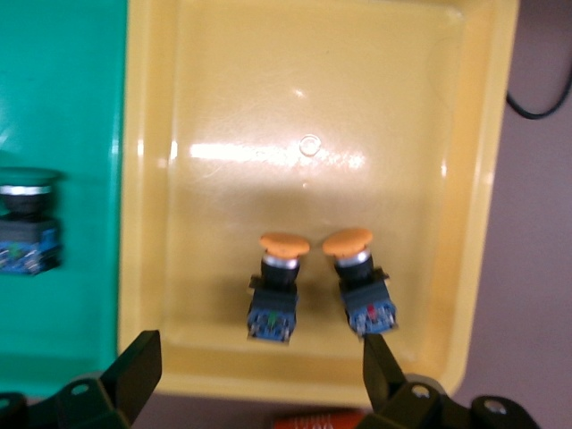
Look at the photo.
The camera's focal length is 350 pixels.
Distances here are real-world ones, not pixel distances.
What distance is there between the spot at (53, 374) and the spot at (489, 235)?
Just about 0.372 meters.
how about the spot at (273, 34), is it farther than 0.2 meters from the camera
(yes/no)
Yes.
Camera distance of the spot at (354, 16)?
Estimated at 0.262 meters.
Need depth of the spot at (46, 162) from the camera.
About 0.272 meters from the camera.
Looking at this photo, what's the depth of the spot at (29, 373)?
Depth: 0.276 meters.
Give the 3D distance separating the spot at (354, 16) and the spot at (338, 247).
About 0.176 meters.
Depth to the spot at (489, 235), please.
Roughly 0.282 meters.
